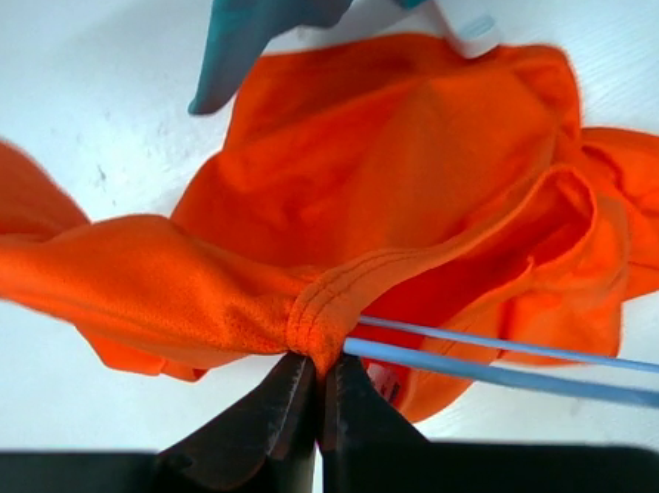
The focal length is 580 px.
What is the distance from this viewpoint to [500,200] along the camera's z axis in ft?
1.284

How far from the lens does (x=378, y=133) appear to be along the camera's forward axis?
414mm

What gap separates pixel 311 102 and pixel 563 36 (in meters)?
0.197

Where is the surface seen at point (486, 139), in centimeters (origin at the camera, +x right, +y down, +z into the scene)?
(11.0, -7.4, 40.5)

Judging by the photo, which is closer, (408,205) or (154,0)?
(408,205)

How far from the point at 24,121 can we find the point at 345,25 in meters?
0.262

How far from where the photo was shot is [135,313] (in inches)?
7.09

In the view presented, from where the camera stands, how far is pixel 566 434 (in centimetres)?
44.8

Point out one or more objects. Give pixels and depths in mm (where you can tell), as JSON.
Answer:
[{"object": "hanger", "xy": [541, 383]}, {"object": "t-shirt", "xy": [395, 176], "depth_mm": 392}]

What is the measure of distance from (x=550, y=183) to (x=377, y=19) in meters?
0.181

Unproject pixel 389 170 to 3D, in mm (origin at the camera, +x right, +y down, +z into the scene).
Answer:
(41, -51, 397)

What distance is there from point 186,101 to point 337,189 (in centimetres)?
14.0

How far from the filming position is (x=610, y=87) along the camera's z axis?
1.440 ft

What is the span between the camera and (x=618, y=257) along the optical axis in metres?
0.384

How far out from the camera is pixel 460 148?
40.2cm

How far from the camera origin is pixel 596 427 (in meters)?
0.447

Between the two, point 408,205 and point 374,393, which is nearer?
point 374,393

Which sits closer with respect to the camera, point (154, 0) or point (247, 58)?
point (247, 58)
